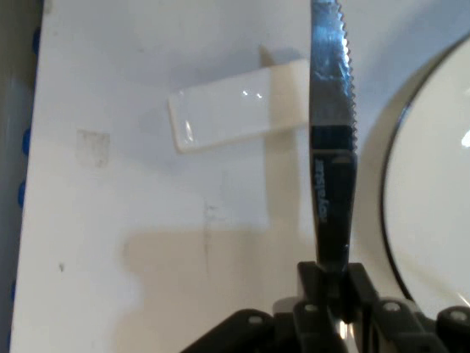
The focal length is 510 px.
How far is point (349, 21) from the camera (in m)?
0.267
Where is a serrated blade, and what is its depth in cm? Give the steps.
Location: (334, 160)
Edges: (310, 136), (354, 135)
Span in pixels = √((354 − 310)² + (136 − 135)²) = 44 px
Actual span ≈ 1.3 cm
Depth = focal length × actual span / span in pixels = 510 × 1.3 / 44 = 15.1 cm
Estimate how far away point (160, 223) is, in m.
0.283
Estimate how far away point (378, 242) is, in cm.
26.6
